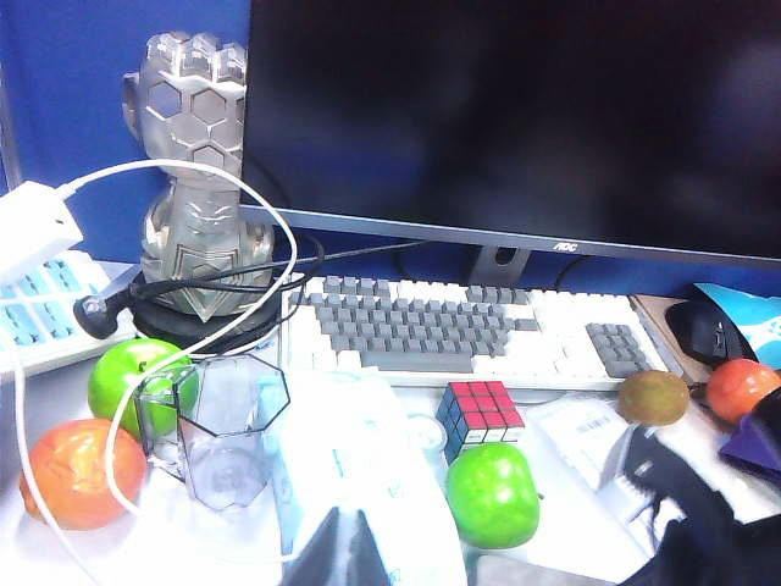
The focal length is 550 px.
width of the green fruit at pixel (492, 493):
6.7 cm
